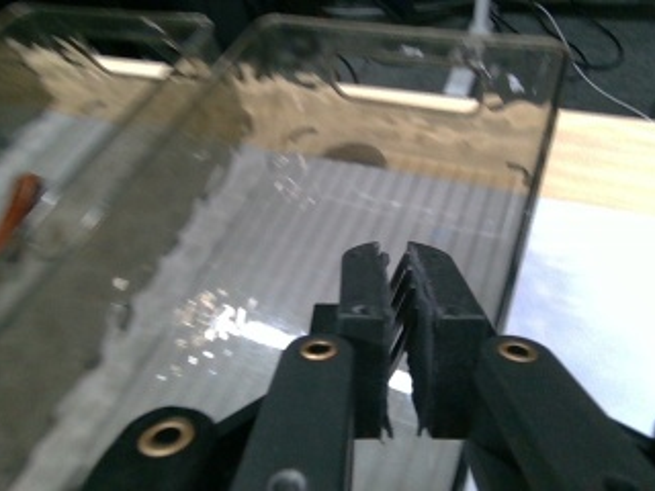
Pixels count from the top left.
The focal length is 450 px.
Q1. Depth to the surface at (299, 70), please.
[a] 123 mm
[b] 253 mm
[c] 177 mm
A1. [b]

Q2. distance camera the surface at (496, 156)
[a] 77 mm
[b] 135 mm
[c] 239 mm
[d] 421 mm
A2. [c]

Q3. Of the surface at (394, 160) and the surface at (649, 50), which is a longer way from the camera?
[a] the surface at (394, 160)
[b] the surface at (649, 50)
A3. [b]

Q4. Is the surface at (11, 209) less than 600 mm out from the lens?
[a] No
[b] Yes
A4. [b]

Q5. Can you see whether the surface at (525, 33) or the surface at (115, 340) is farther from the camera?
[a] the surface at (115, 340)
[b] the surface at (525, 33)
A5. [b]

